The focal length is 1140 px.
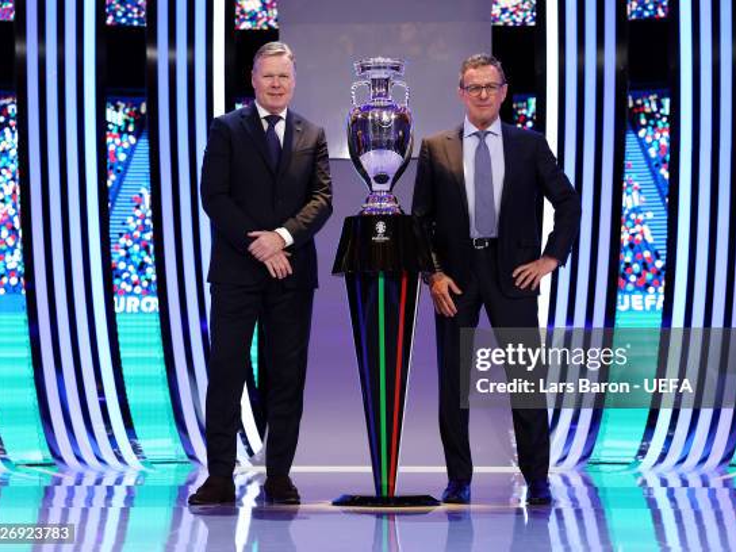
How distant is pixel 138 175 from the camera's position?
5.16 meters

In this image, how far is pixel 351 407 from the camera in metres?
4.84

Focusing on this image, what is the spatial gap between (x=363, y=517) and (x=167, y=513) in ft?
1.87

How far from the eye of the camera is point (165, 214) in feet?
15.7

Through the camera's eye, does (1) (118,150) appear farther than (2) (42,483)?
Yes

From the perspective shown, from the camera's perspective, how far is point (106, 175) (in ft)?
15.6

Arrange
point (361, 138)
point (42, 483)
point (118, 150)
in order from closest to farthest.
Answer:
point (361, 138) < point (42, 483) < point (118, 150)

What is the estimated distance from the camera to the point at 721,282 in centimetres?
462

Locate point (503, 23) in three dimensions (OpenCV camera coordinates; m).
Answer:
(0.59, -1.09, 4.94)

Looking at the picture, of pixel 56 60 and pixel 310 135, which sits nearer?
pixel 310 135

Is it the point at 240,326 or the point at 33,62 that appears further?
the point at 33,62

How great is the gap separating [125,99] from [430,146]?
2001 millimetres

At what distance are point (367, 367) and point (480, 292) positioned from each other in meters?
0.44

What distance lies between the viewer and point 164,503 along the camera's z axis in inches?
139

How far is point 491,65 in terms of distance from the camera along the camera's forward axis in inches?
140

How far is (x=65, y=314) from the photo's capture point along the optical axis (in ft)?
15.7

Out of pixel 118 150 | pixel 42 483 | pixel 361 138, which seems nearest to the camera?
pixel 361 138

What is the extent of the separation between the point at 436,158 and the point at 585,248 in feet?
4.30

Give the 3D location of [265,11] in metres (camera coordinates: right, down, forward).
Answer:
(-0.45, -1.17, 5.09)

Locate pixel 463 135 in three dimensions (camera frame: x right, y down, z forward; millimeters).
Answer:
(307, -450, 3673)

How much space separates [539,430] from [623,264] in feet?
6.79

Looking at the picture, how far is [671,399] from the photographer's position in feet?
15.5

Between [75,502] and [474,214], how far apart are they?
5.00 feet
